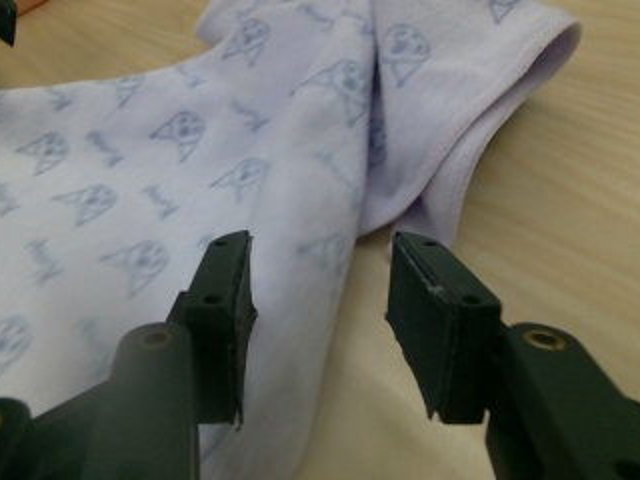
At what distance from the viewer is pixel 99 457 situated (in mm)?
46

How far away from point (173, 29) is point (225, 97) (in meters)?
0.121

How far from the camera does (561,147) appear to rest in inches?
7.95

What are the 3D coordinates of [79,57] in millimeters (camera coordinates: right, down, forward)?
(-178, -135, 305)

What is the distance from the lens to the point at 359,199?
0.571ft

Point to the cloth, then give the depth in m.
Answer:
(159, 171), 0.215 m

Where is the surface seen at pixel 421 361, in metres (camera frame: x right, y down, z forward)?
(0.020, 0.024, 0.088)

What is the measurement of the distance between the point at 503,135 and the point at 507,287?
8.0 centimetres

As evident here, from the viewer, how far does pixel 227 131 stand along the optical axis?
0.222m

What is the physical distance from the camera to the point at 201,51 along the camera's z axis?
0.286 meters

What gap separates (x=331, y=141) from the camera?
0.181m

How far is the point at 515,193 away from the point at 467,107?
0.145 feet

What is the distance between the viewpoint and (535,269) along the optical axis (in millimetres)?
170

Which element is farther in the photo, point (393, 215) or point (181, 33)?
point (181, 33)

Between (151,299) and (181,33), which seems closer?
(151,299)

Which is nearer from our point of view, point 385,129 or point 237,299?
point 237,299

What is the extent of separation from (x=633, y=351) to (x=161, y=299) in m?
0.169

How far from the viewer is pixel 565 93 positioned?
0.221 meters
